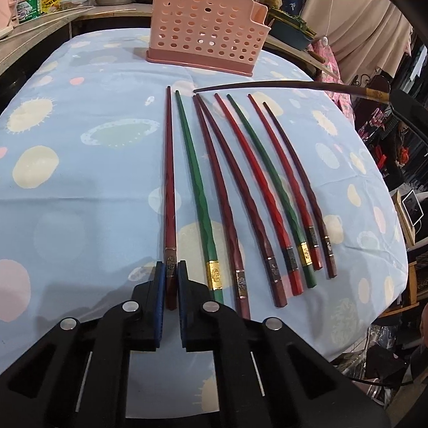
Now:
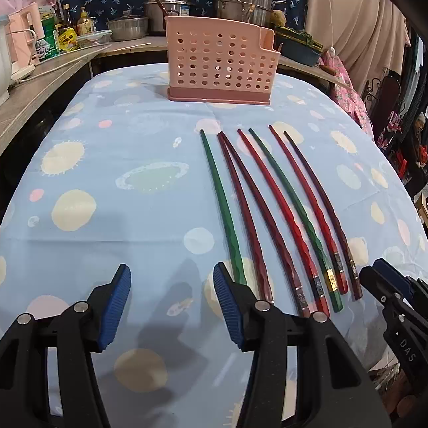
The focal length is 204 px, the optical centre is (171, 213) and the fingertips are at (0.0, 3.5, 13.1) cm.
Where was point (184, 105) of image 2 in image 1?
[161, 67]
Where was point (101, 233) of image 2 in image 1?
[61, 190]
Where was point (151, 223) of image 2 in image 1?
[115, 179]
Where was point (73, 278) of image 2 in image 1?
[30, 239]
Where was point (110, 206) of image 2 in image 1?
[73, 162]
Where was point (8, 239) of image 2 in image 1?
out of view
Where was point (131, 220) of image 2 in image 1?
[94, 176]
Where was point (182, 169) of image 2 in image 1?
[152, 127]
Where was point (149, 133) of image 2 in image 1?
[122, 91]
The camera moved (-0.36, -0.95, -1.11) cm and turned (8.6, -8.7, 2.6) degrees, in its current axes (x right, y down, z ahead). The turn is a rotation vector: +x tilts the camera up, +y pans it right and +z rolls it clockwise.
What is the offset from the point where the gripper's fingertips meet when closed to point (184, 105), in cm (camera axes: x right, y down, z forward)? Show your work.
Same point in image 1: (161, 67)
Lens distortion: too large to triangulate
Estimated depth ≈ 28.7 cm
Right of the camera ≈ 2.0 cm
Down from the camera ≈ -16.9 cm
Offset = (right, down, depth) - fingertips = (2.0, -16.9, 28.7) - (0.0, 3.5, 13.1) = (2.0, -20.4, 15.6) cm
Between the fingers? no
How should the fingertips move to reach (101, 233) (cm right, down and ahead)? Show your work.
Same point in image 1: (61, 190)
Lens distortion: too large to triangulate
Estimated depth ≈ 16.7 cm
Right of the camera ≈ -5.9 cm
Down from the camera ≈ 1.7 cm
Offset = (right, down, depth) - fingertips = (-5.9, 1.7, 16.7) - (0.0, 3.5, 13.1) = (-5.9, -1.8, 3.6) cm
Between the fingers? no
